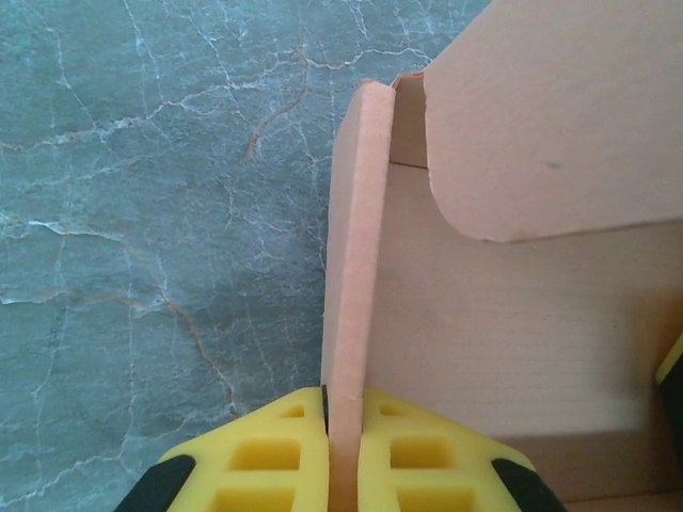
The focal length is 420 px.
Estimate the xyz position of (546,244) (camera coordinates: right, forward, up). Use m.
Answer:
(0.066, 0.131, 0.004)

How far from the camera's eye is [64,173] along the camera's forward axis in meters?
0.117

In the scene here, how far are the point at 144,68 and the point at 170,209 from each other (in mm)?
44

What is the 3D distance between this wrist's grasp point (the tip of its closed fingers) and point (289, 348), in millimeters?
35

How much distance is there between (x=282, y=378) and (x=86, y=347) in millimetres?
54

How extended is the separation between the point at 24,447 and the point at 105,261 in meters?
0.051

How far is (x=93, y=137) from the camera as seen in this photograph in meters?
0.120

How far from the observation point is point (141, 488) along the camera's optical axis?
5.6cm

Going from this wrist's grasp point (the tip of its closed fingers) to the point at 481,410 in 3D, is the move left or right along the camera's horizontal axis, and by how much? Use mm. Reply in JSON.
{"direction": "right", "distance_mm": 42}

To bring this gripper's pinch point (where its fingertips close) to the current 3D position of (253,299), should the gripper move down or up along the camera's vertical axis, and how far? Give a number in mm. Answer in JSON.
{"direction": "up", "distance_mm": 22}

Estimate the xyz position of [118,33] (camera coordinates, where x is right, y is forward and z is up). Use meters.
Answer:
(-0.066, 0.125, 0.067)

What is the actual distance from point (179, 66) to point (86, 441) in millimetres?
110

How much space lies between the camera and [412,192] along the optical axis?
0.124 m

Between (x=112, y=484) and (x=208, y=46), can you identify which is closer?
(x=112, y=484)

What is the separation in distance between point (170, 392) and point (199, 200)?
2.18 inches

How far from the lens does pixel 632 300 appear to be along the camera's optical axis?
0.452 ft

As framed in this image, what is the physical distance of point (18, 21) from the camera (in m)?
0.120

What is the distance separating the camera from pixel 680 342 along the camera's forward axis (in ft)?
0.439

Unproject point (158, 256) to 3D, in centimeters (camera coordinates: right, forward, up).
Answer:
(-5.1, 12.0, 0.0)

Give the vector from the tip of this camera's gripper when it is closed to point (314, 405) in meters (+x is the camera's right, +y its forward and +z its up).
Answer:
(-0.005, -0.012, 0.006)

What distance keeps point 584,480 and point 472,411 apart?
0.047 meters

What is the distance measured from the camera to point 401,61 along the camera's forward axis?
145 millimetres

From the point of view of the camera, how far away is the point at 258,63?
0.439 ft
